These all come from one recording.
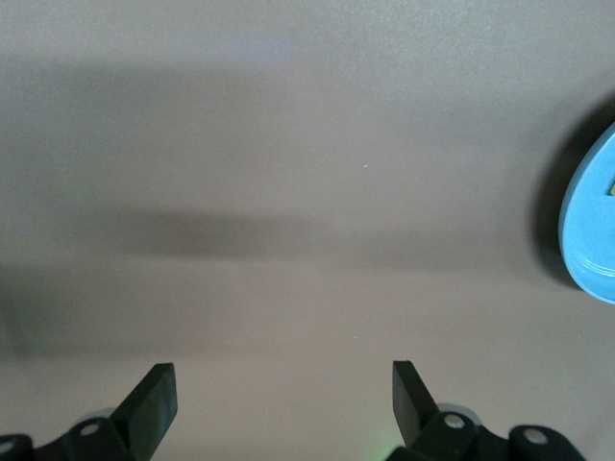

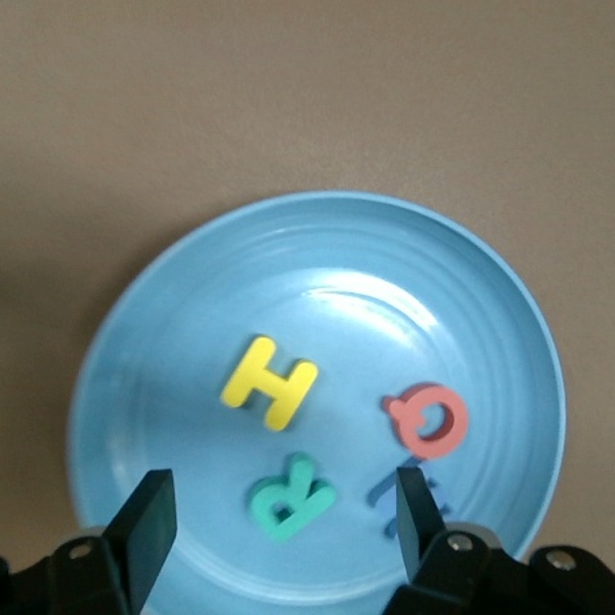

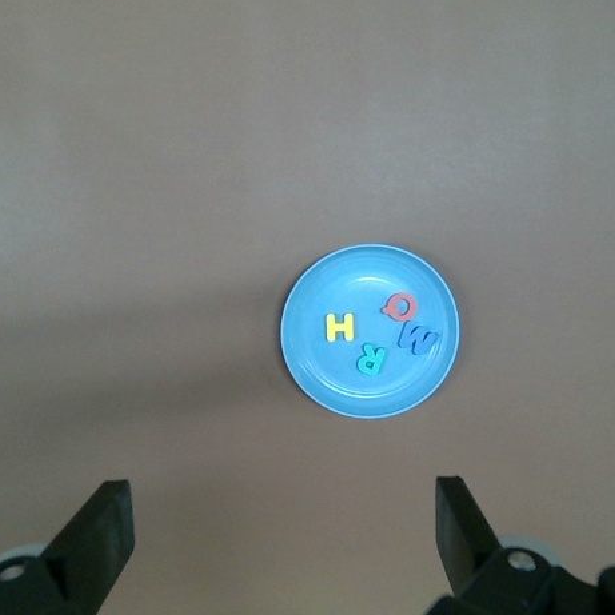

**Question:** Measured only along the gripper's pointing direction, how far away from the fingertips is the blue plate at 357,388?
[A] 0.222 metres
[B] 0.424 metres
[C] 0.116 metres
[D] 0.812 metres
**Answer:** [B] 0.424 metres

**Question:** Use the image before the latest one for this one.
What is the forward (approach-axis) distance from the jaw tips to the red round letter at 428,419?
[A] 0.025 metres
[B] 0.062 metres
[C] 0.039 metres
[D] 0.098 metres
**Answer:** [B] 0.062 metres

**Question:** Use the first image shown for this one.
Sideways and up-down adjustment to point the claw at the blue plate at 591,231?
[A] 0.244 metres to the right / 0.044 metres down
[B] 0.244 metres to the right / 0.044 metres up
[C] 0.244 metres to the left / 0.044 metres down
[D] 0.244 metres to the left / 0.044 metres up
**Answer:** [B] 0.244 metres to the right / 0.044 metres up

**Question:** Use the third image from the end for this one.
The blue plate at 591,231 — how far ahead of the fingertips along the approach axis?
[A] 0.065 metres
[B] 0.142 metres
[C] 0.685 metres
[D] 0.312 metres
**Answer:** [B] 0.142 metres

